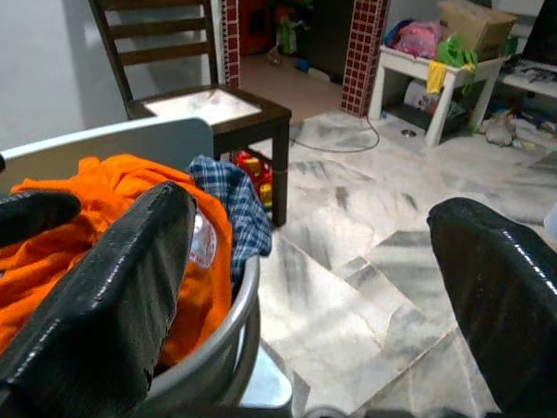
distance camera to the spot at pixel (429, 36)	166 centimetres
distance camera to the spot at pixel (161, 335)	8 centimetres
distance camera to the spot at pixel (400, 226)	133 centimetres
distance camera to the spot at pixel (322, 200)	144 centimetres
distance camera to the spot at pixel (386, 279)	114 centimetres
distance camera to the spot at pixel (253, 97)	121 centimetres
3D distance between the spot at pixel (253, 97) and the spot at pixel (322, 200)	48 centimetres
the spot at pixel (386, 279) distance from the spot at pixel (400, 226)	27 centimetres
